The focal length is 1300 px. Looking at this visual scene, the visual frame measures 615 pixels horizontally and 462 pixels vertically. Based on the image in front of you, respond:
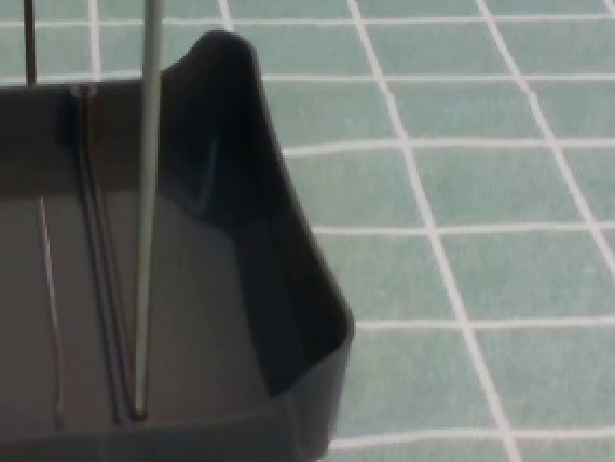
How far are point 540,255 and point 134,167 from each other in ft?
0.422

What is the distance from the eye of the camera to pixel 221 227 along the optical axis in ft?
1.303

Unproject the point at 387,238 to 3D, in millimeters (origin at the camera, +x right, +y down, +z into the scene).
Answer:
(24, 2, 401)

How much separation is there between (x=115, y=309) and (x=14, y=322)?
0.028 meters

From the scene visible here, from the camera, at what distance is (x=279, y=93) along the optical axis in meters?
0.453

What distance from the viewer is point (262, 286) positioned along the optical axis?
378mm

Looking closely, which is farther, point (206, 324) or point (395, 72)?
point (395, 72)

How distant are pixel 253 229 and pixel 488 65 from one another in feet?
0.425

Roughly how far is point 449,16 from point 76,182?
171 mm

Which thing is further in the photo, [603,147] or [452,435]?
[603,147]

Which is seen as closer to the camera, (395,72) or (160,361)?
(160,361)

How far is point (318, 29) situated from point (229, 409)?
0.191 metres

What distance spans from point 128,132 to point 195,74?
3.1 centimetres

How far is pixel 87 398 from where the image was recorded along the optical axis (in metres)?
0.339

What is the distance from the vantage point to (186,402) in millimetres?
343

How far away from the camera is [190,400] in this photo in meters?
0.343

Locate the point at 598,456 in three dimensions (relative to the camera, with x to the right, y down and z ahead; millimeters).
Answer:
(74, 58, 342)

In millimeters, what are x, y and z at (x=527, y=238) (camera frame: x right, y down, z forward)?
(67, 2, 407)

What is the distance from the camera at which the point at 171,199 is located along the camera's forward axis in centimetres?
40.6

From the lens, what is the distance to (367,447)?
1.104 ft

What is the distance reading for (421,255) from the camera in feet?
1.300
